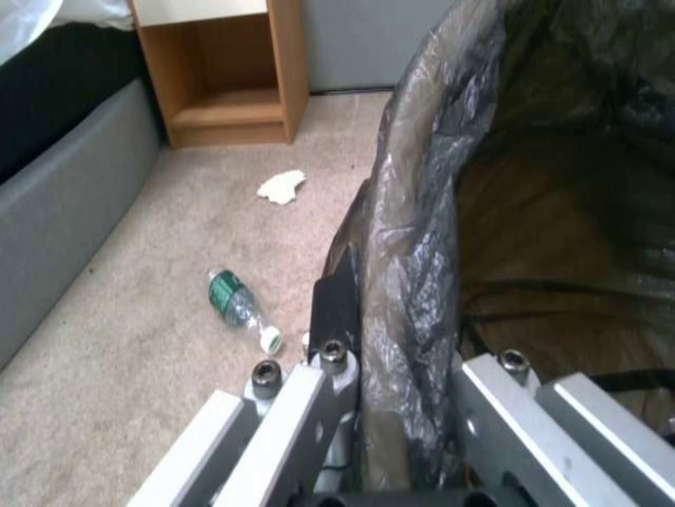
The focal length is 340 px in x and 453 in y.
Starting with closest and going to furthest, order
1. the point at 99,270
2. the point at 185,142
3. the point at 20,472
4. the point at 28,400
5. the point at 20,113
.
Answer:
the point at 20,472
the point at 28,400
the point at 20,113
the point at 99,270
the point at 185,142

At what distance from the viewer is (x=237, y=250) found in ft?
2.442

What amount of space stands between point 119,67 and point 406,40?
87.5 centimetres

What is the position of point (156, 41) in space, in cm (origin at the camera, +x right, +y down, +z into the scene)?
(-52.3, -47.1, 99.6)

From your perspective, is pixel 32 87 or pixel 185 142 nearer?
pixel 32 87

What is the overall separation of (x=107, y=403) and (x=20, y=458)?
0.109m

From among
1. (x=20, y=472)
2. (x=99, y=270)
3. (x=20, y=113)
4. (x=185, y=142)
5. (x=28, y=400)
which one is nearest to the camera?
(x=20, y=472)

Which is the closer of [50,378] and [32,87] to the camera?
[50,378]

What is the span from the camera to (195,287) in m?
0.676

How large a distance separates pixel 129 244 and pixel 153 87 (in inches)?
17.18

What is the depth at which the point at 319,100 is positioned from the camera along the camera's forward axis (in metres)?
1.264

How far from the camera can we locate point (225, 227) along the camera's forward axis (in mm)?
801

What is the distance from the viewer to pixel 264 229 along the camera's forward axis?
2.571 feet

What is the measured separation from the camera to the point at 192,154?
1.050 m

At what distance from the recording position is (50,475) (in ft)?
1.500

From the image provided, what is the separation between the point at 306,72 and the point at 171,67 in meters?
0.443

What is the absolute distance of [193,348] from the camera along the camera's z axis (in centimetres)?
58.0

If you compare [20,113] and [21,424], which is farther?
[20,113]

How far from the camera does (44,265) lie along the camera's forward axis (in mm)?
650

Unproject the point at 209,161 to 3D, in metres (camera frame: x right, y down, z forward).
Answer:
(-0.372, -0.212, 1.016)

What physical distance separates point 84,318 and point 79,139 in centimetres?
30.2

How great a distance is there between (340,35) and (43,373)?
42.62 inches

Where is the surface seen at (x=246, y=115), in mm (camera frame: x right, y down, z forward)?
(-276, -328, 1063)
